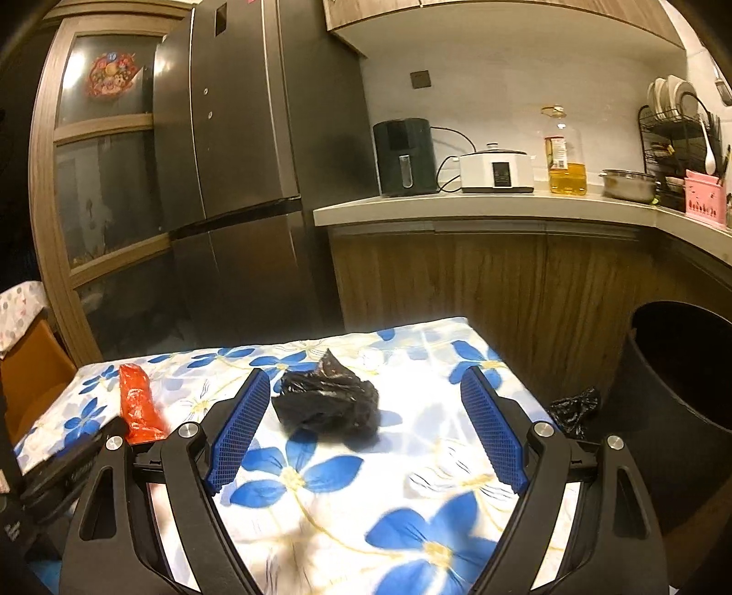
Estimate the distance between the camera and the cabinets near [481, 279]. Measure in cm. 69.3 centimetres.
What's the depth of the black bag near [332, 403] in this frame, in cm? 19.5 centimetres.
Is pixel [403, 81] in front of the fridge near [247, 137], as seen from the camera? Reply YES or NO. NO.
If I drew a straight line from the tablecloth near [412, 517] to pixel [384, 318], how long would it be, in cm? 72.4 centimetres.
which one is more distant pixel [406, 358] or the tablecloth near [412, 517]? Pixel [406, 358].
